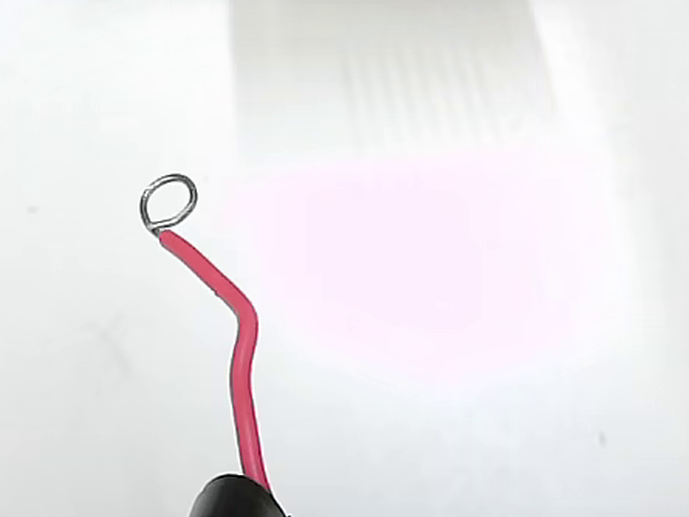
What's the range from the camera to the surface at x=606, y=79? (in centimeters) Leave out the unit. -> 30.9
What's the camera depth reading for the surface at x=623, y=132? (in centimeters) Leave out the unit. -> 30.0
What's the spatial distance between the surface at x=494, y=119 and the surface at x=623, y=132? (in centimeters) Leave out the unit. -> 3.8
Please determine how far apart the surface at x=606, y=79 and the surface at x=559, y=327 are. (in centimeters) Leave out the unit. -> 8.5
